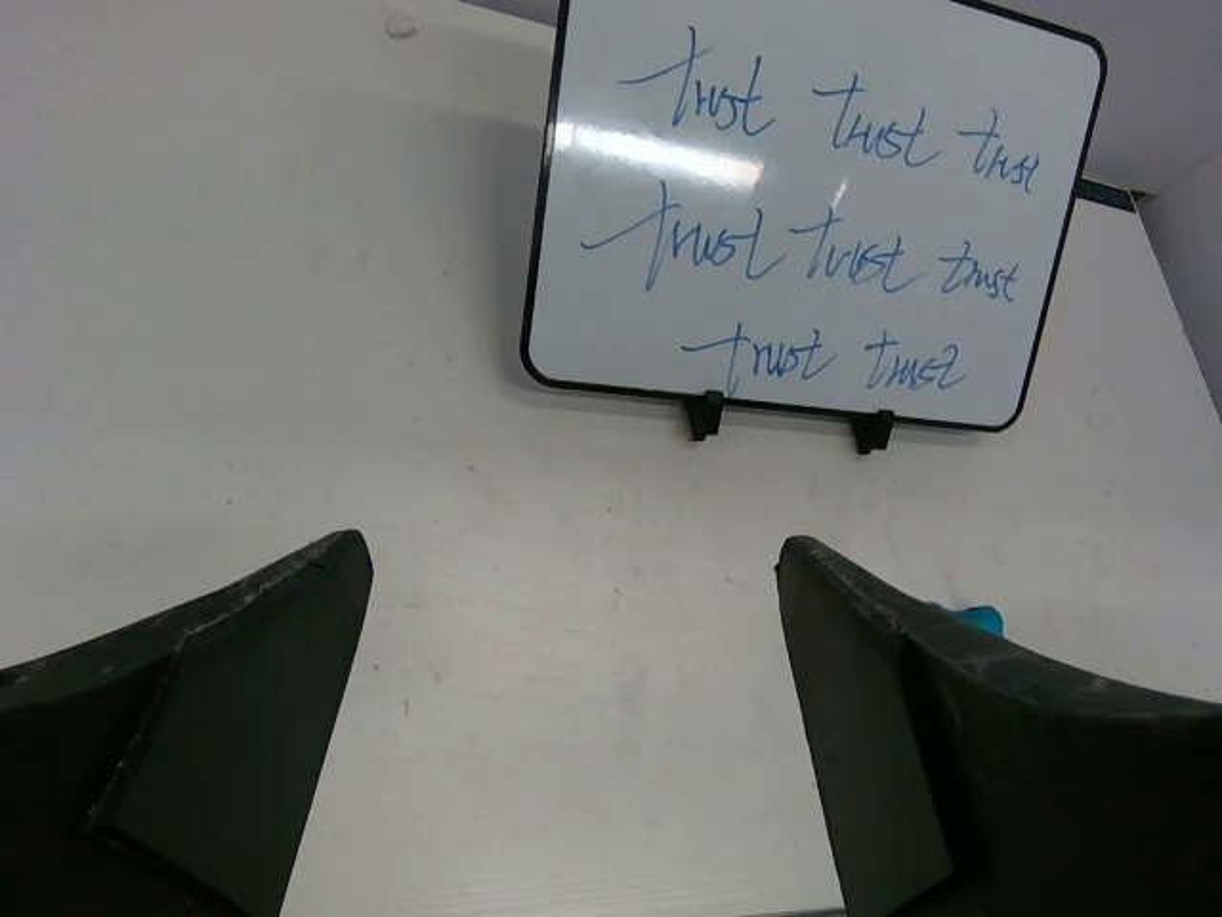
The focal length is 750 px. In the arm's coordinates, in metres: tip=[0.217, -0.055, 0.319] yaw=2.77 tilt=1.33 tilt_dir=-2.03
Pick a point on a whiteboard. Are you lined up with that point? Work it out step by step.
Whiteboard: pixel (808, 199)
Spot straight below the gripper: (404, 715)
Gap right in the picture ~ 0.221 m
Gap up in the picture ~ 0.334 m
Picture right, in the arm's axes = (cos(yaw), sin(yaw)) = (cos(2.77), sin(2.77)) = (-0.932, 0.363)
Picture up, in the arm's axes = (-sin(yaw), cos(yaw)) = (-0.363, -0.932)
Move = gap right * picture right + gap up * picture up = 0.221 * (-0.932, 0.363) + 0.334 * (-0.363, -0.932) = (-0.327, -0.231) m
New position = tip + move = (0.217, -0.055) + (-0.327, -0.231) = (-0.110, -0.286) m
Distance to move = sqrt((-0.327)**2 + (-0.231)**2) = 0.400 m
Lined up (within 0.02 m)? 0.400 >= 0.02, so no
